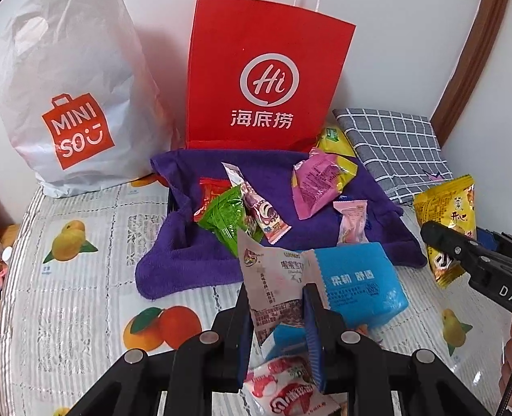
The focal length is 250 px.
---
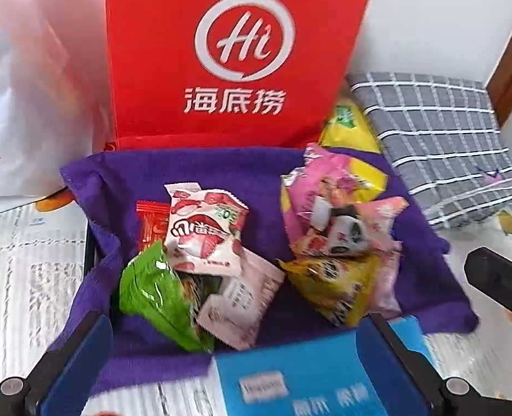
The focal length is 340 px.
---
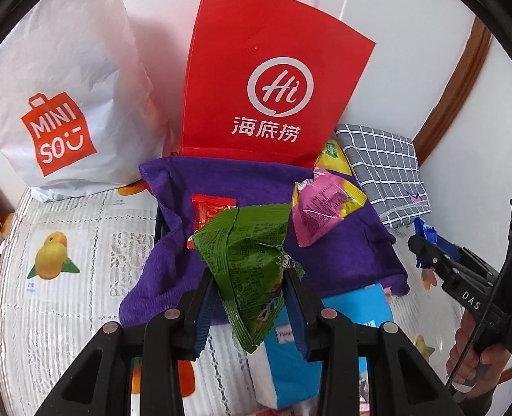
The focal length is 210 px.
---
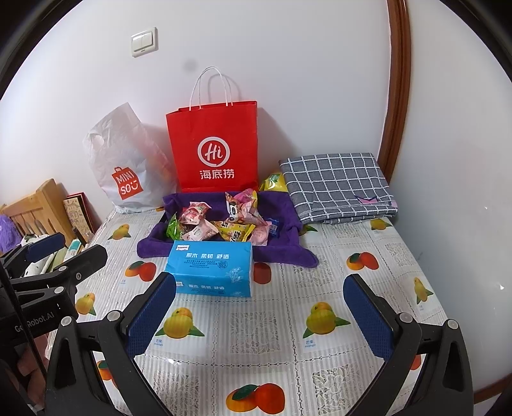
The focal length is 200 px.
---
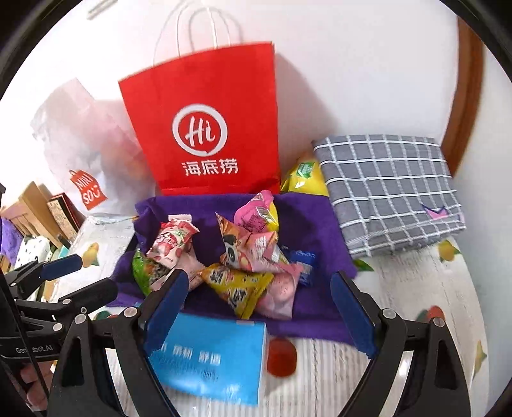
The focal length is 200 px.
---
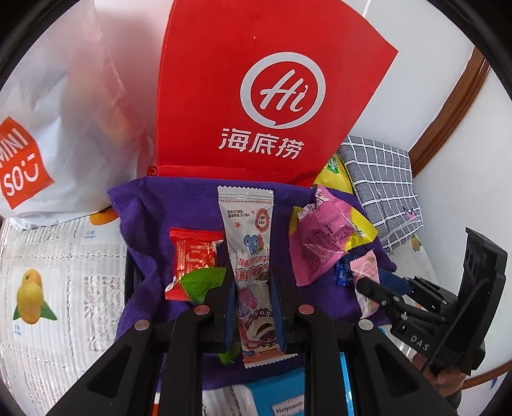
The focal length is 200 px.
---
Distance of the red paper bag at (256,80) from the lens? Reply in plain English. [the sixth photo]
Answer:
Maybe 13.7 centimetres.
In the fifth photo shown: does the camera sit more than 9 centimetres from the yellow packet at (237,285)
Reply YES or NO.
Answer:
YES
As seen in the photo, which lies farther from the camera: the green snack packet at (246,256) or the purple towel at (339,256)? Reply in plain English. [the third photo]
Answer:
The purple towel.
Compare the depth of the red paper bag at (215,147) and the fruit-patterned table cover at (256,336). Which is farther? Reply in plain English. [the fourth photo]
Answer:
The red paper bag, it's more distant.
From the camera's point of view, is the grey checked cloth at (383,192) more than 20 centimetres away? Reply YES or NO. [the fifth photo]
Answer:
YES
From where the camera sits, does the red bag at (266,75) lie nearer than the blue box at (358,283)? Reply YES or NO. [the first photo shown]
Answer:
NO
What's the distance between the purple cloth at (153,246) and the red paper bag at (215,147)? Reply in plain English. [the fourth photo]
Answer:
Best guess: 28.2 centimetres.
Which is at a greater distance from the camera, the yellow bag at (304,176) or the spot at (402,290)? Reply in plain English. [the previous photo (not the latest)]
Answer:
The yellow bag at (304,176) is farther.
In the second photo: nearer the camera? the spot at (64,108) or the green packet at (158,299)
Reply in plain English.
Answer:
The green packet at (158,299) is in front.
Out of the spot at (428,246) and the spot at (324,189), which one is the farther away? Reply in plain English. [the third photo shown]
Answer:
The spot at (324,189).
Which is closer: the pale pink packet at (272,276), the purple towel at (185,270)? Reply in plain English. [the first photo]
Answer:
That's the pale pink packet.
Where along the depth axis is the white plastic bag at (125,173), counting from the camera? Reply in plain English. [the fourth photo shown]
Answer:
About 44.8 centimetres from the camera.
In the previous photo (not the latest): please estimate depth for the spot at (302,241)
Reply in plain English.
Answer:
I'd estimate 29.9 centimetres.
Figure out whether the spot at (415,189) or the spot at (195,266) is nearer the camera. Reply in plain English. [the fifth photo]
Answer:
It's the spot at (195,266).
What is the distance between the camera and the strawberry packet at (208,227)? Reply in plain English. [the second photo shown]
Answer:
25.3 centimetres.
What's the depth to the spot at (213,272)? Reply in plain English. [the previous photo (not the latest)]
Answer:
It's about 21.7 centimetres away.
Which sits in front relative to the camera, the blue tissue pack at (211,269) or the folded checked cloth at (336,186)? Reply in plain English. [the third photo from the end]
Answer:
The blue tissue pack, it seems.
